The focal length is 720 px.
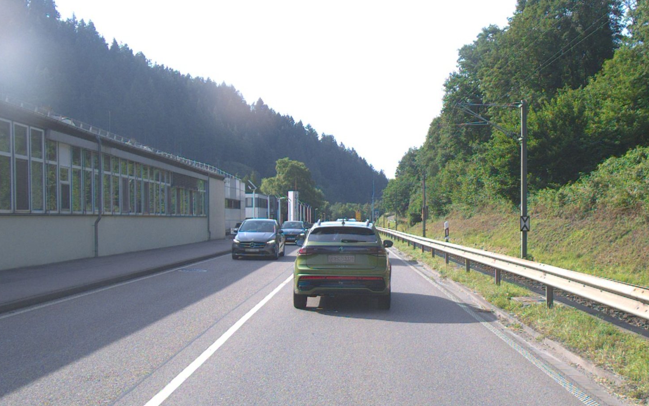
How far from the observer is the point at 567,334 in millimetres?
8823

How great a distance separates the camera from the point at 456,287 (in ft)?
56.1

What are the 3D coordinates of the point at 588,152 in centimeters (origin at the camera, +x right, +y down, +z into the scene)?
(2155, -391, 5765)

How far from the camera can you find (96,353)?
829 cm

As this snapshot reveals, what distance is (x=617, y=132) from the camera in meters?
58.7

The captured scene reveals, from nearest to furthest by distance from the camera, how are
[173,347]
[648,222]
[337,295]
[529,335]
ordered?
[173,347] → [529,335] → [337,295] → [648,222]

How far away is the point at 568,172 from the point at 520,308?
165 ft

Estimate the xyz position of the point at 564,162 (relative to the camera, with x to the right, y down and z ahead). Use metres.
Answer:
(19.61, -3.11, 57.73)

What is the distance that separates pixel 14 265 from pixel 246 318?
10.8m

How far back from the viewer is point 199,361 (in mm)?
7905

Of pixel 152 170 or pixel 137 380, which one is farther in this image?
pixel 152 170

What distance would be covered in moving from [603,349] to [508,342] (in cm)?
165

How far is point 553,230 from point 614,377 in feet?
126

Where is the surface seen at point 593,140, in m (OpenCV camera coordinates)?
(22.47, -4.97, 58.96)

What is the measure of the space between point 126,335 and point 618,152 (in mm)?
54352

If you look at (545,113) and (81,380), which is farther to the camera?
(545,113)

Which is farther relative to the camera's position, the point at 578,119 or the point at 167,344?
the point at 578,119

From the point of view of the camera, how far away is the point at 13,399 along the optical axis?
6.29 m

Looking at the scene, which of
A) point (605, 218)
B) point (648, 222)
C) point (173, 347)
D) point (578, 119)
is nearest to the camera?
point (173, 347)

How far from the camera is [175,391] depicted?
6.50 m

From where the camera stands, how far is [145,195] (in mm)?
31716

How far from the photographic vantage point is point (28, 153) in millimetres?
20537

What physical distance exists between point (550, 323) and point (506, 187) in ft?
170
